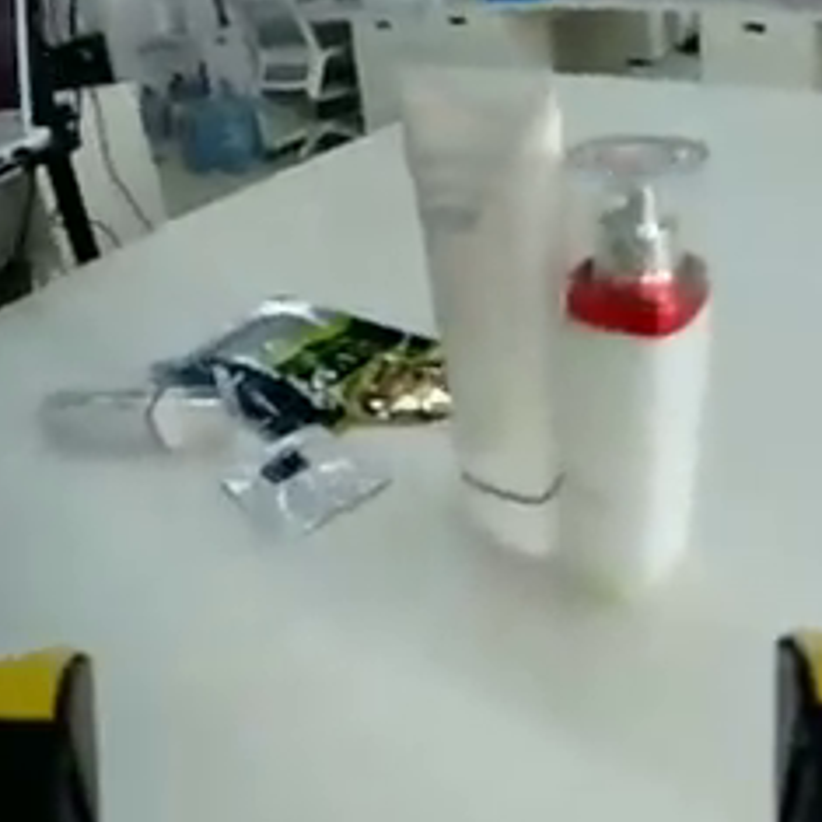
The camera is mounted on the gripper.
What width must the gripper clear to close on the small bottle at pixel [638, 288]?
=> 4.5 cm
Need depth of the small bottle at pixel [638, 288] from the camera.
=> 20.1 cm
